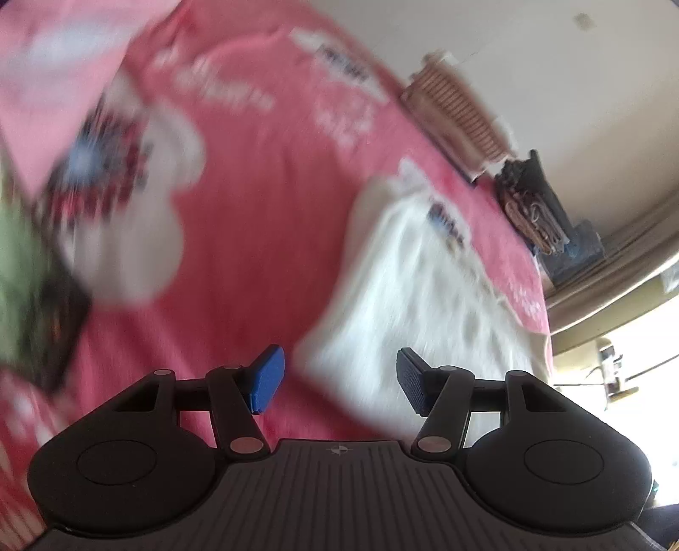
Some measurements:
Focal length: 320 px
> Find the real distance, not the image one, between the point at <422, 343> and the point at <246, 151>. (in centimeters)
Roughly 24.5 centimeters
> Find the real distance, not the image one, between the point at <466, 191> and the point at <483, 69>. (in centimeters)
Roughly 109.9 centimeters
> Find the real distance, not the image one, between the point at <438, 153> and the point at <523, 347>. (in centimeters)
Roughly 44.7 centimeters
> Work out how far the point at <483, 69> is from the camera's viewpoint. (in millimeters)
Roughly 1212 millimeters
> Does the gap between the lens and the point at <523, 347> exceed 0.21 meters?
Yes
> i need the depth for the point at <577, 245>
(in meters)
Roughly 1.413 meters
